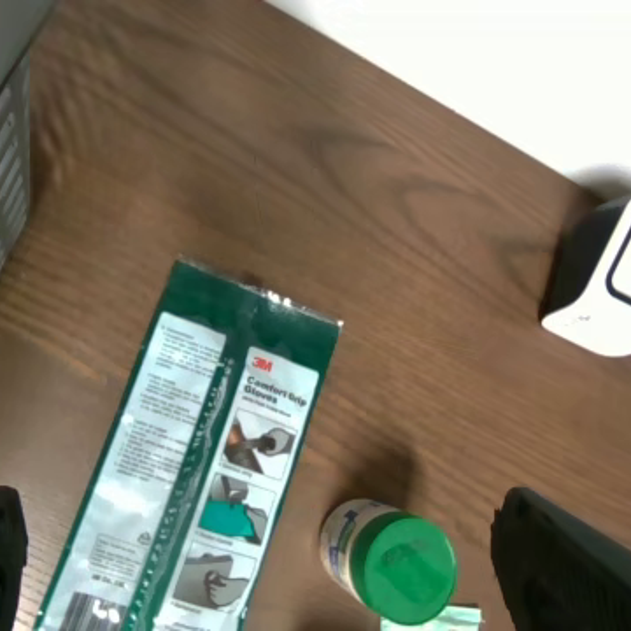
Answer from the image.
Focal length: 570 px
Prompt: After spinning the image half a turn, is the green packet at 162,558 on the right-hand side?
Response: yes

Prompt: If someone wants to set a spoon beside the green packet at 162,558 on the same side as the gripper, which side, right or left, in the camera's view should they use?
Response: right

